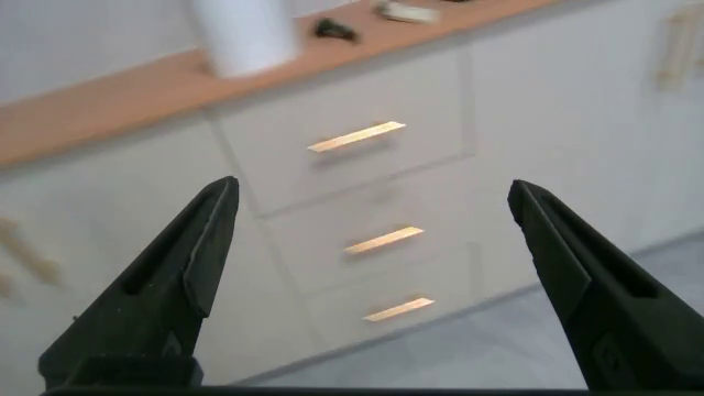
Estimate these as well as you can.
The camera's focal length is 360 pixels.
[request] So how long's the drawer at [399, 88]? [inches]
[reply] 14.2 inches
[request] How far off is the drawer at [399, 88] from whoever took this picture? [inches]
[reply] 21.4 inches
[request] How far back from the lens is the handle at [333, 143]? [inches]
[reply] 22.5 inches
